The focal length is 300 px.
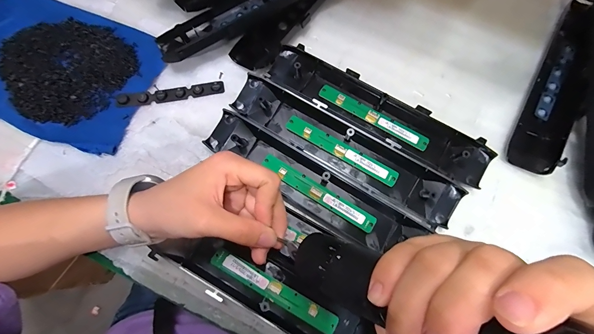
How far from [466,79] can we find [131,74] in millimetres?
420

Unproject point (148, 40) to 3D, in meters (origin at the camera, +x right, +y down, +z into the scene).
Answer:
(-0.189, -0.161, 0.381)

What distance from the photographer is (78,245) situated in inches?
10.37

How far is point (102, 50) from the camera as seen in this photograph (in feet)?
1.199

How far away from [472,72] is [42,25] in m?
0.550

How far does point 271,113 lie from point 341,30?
0.156 metres

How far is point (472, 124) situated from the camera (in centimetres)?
36.5

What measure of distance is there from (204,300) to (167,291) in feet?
0.129

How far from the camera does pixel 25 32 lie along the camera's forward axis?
0.372 m

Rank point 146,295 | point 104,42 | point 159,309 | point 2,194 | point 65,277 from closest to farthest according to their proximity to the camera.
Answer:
point 2,194 → point 104,42 → point 159,309 → point 146,295 → point 65,277

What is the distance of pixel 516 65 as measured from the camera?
0.389m

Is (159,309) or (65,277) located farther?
(65,277)

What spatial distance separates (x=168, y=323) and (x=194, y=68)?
32.4 cm

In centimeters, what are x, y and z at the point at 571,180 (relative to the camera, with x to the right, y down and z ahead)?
(31.5, 1.6, 34.3)

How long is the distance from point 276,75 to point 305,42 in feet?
0.210

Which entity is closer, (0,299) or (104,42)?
(0,299)

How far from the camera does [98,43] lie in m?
0.371

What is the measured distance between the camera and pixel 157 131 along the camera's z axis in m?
0.353

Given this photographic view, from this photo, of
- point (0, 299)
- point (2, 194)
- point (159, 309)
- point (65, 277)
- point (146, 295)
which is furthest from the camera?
point (65, 277)

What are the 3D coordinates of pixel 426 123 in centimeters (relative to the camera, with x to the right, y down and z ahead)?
(15.1, -5.0, 34.8)

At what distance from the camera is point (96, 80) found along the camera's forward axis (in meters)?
0.358

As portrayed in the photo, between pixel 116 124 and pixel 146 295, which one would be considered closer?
pixel 116 124

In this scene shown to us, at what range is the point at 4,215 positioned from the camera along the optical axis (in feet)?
0.898
